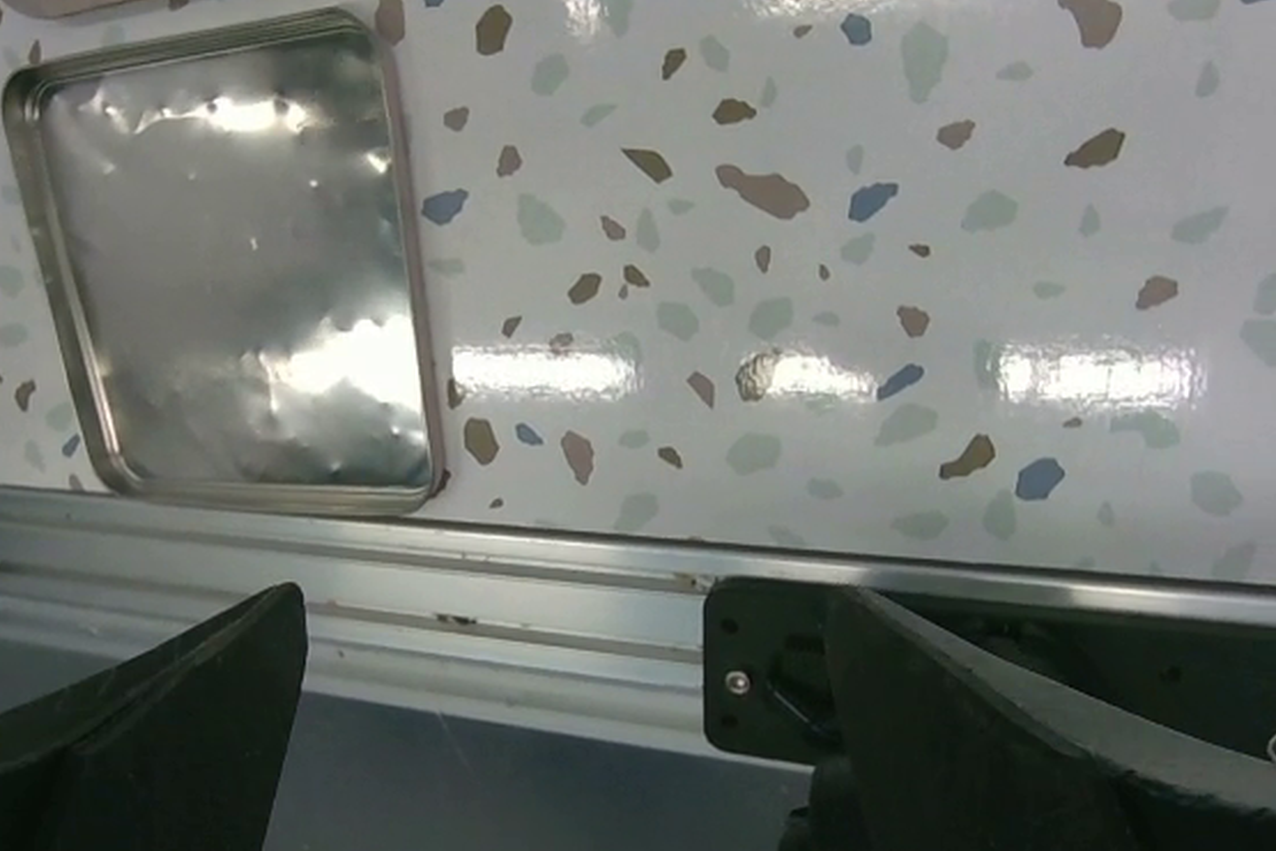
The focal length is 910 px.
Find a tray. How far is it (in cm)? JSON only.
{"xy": [214, 175], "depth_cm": 35.8}
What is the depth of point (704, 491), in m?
0.330
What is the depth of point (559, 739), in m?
0.386
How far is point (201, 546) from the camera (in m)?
0.425
